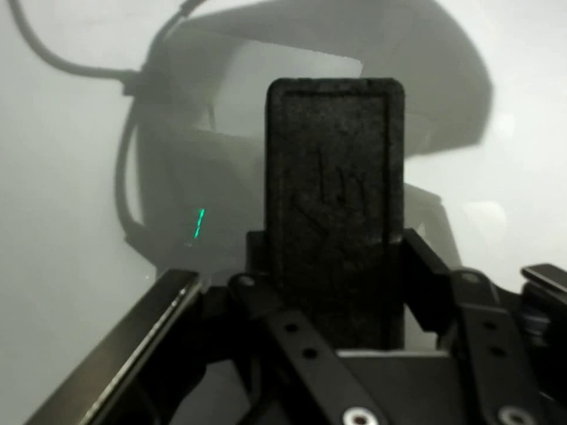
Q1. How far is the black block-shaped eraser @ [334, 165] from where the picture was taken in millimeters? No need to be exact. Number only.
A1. 162

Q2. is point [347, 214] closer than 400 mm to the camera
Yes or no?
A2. Yes

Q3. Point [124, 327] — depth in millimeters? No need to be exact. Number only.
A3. 99

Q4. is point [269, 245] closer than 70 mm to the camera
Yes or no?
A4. No

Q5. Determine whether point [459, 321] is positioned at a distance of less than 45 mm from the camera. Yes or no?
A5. No

